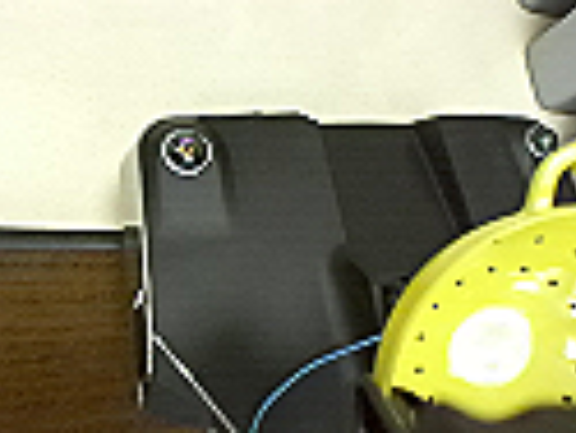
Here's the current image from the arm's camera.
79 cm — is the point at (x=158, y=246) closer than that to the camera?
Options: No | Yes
Yes
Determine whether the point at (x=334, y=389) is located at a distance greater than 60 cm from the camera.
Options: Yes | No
No
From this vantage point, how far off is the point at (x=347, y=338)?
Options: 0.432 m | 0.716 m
0.432 m
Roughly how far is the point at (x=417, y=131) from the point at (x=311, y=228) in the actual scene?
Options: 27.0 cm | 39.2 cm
27.0 cm
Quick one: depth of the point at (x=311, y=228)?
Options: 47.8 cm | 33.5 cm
47.8 cm
